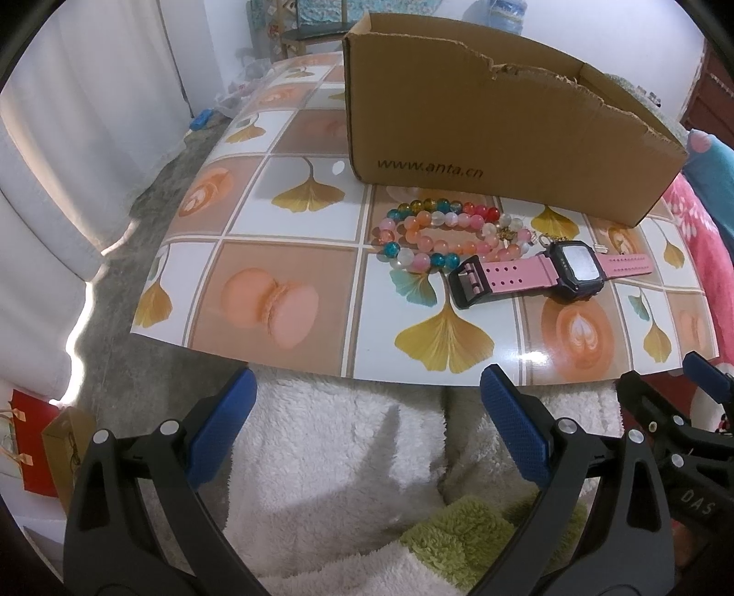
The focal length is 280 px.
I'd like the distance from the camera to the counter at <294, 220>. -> 0.180 m
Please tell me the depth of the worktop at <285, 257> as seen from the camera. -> 0.166 m
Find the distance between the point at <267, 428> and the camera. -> 0.147 m
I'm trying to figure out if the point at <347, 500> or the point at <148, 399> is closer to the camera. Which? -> the point at <347, 500>
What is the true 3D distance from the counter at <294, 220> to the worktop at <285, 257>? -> 0.030 m
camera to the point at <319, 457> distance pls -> 0.142 m
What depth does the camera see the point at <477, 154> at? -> 0.163 m
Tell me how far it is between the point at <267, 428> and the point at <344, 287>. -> 0.097 m
